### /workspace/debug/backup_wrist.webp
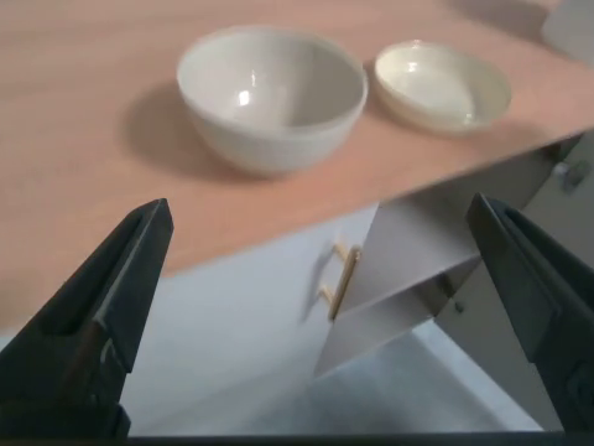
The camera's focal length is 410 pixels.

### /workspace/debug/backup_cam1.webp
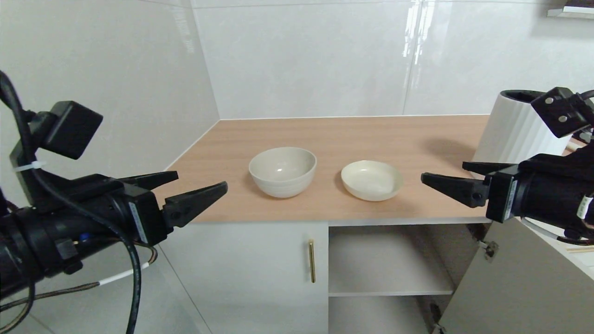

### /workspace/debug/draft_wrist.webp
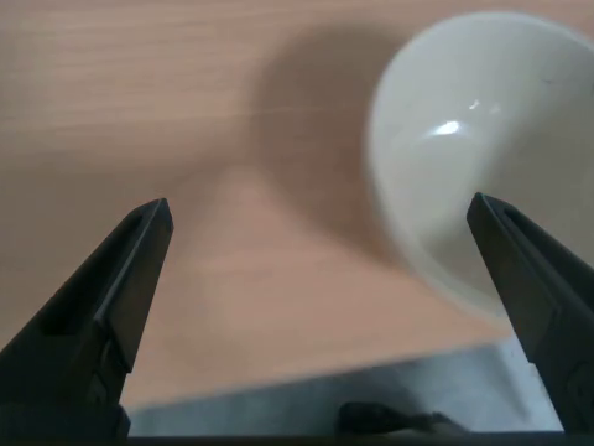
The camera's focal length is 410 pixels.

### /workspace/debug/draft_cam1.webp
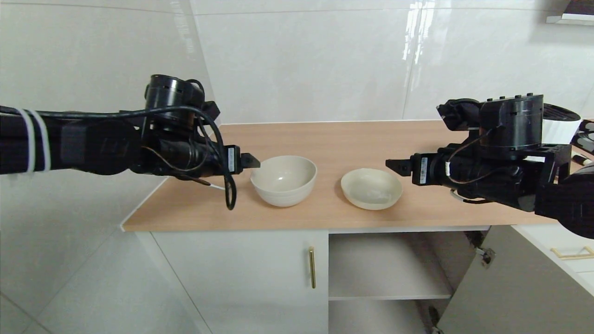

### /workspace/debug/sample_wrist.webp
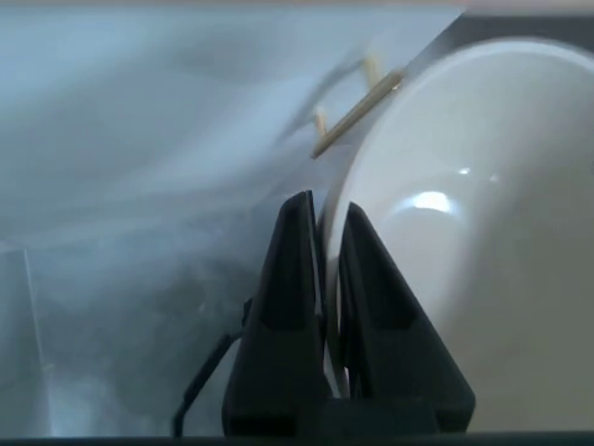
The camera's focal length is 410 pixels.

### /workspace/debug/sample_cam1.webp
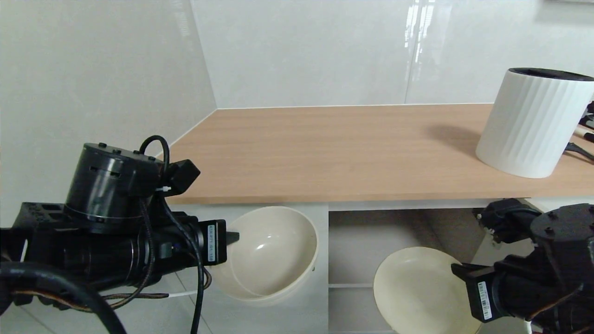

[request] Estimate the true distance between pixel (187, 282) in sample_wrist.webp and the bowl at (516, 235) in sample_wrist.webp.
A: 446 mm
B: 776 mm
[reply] B: 776 mm
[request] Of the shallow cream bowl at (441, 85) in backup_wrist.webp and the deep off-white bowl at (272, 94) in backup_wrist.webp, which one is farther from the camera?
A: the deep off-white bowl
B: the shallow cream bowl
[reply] B: the shallow cream bowl
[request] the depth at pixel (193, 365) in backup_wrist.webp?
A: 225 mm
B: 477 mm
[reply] B: 477 mm
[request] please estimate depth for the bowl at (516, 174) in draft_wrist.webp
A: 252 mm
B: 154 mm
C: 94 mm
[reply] A: 252 mm
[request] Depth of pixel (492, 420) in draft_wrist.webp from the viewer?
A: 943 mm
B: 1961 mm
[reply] A: 943 mm
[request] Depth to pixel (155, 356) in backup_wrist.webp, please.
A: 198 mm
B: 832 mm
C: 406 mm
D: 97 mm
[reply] C: 406 mm
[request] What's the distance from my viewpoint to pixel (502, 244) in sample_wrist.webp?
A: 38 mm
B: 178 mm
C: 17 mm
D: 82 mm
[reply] B: 178 mm
